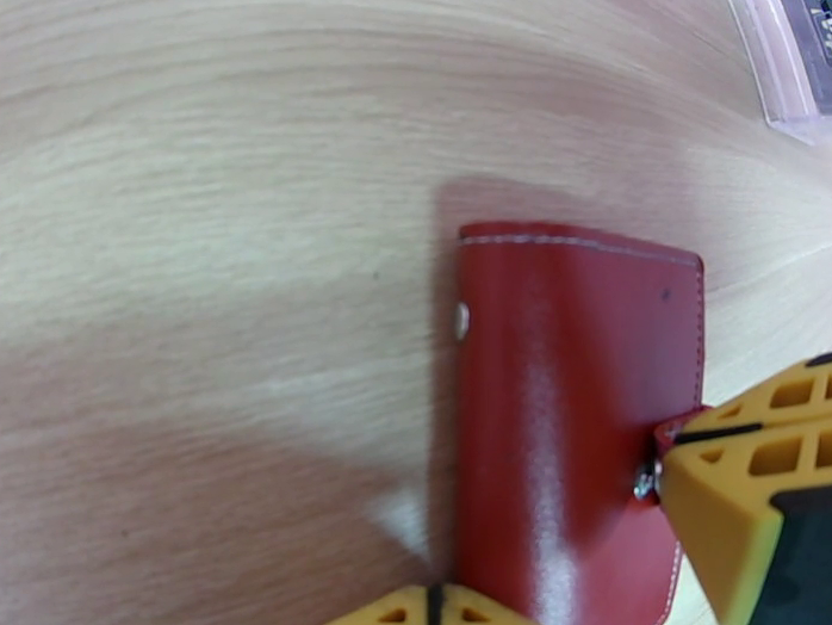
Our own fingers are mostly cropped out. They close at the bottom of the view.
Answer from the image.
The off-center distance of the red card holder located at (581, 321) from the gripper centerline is 2.6 centimetres right.
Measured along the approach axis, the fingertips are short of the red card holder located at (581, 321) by 2.2 centimetres.
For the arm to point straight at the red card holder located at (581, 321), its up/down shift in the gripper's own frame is 5.0 centimetres up.
